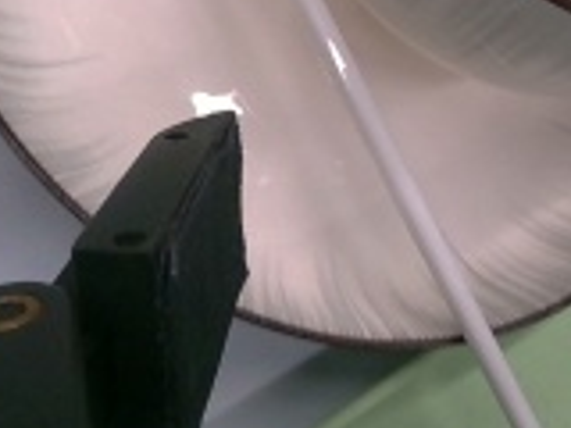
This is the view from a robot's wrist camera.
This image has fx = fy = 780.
How far does the camera sit from the plate at (83, 19)?
[a] 16.5 cm
[b] 24.4 cm
[c] 36.0 cm
-> a
what depth is the chopstick at (401, 180) at
[a] 59.2 cm
[b] 9.2 cm
[c] 31.9 cm
[d] 17.1 cm
-> d
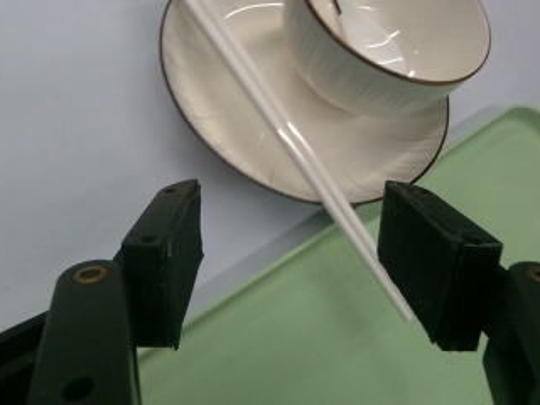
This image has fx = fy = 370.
How far does the camera sit from point (0, 194)?
[a] 25.3 cm
[b] 17.3 cm
[c] 11.9 cm
-> b
what depth is point (289, 372) at
[a] 18.2 cm
[b] 37.3 cm
[c] 26.1 cm
-> a
